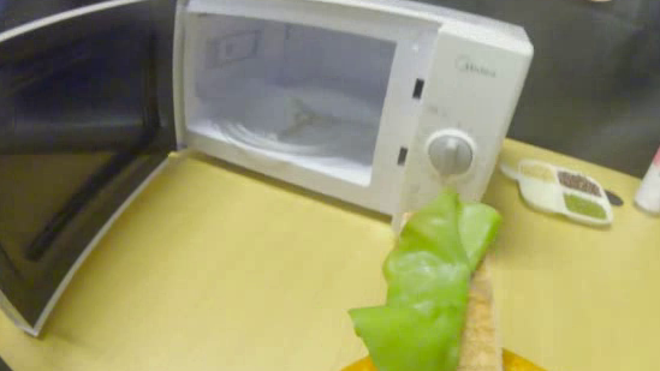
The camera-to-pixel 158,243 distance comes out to 386 mm.
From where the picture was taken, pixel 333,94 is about 575 mm away.
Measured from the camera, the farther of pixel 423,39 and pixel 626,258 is pixel 626,258.
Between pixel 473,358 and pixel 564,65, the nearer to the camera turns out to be pixel 473,358.
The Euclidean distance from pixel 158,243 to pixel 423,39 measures 352 mm.
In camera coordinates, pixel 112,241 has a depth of 378 mm.
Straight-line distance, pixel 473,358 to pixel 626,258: 448 mm.
